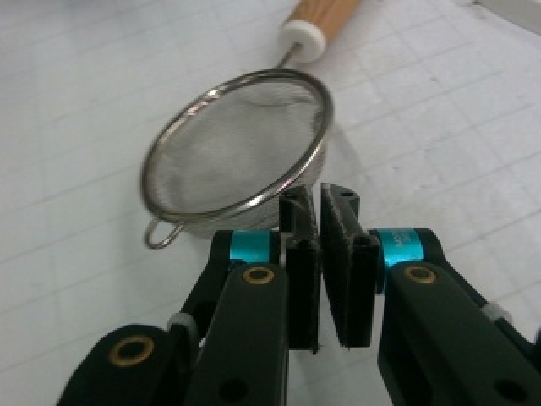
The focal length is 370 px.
Is it point (81, 173) or point (426, 291) that's closer to the camera?
point (426, 291)
Now find how far point (420, 166) is from point (426, 291).
8.4 cm
From this vantage point, how far off is point (261, 264)?
7.3 cm
Estimate the camera's range to point (245, 261).
7.9 cm
